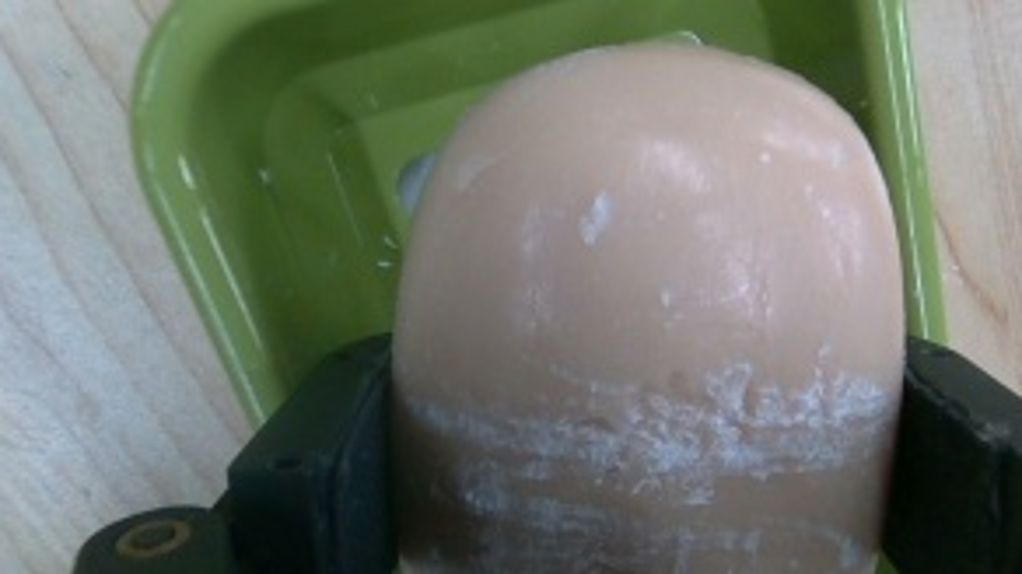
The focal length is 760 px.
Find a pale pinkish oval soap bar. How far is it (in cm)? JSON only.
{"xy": [645, 400], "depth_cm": 7.3}
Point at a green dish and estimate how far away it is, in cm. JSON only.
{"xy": [327, 54], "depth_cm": 9.7}
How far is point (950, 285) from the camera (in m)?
0.15
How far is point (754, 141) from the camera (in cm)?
7.2
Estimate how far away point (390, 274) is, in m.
0.12
